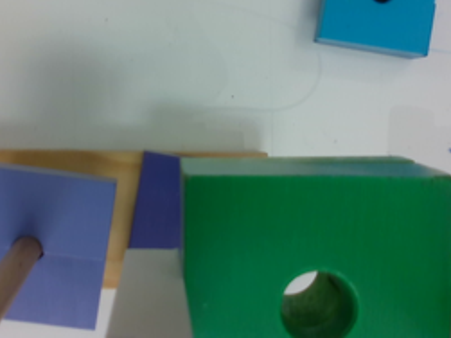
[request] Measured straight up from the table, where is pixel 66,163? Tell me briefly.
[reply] Measured up from the table, pixel 66,163 is at 18 mm.
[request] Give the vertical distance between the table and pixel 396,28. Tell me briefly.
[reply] Pixel 396,28 is 24 mm above the table.
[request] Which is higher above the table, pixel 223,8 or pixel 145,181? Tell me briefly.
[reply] The one that's higher is pixel 145,181.
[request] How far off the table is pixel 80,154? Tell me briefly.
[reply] Pixel 80,154 is 18 mm above the table.
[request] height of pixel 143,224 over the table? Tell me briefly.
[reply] Relative to the table, the height of pixel 143,224 is 34 mm.
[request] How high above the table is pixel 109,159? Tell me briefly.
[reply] Measured up from the table, pixel 109,159 is at 19 mm.
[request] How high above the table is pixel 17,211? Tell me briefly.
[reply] Relative to the table, the height of pixel 17,211 is 89 mm.
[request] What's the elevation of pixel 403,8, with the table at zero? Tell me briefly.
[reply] Relative to the table, the height of pixel 403,8 is 24 mm.
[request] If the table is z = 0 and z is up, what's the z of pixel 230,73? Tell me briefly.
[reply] Measured up from the table, pixel 230,73 is at 0 mm.
